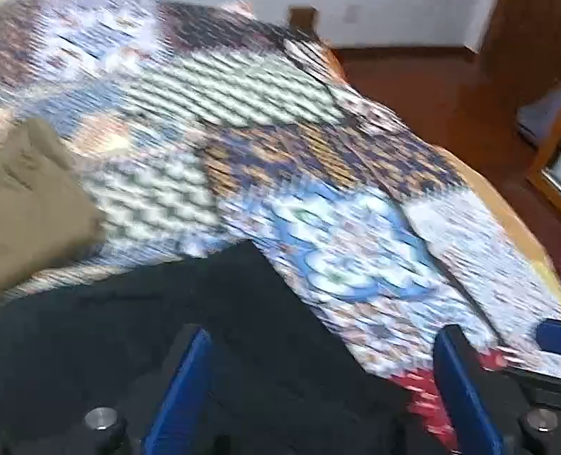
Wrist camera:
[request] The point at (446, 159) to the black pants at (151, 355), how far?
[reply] 38.8 centimeters.
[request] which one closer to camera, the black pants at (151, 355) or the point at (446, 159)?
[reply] The black pants at (151, 355).
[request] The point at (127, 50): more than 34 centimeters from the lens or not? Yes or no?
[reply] Yes.
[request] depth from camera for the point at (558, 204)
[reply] 128.7 centimeters.
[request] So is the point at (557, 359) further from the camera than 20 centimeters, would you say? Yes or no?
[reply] Yes.
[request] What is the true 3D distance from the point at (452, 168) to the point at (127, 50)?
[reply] 48.8 centimeters.
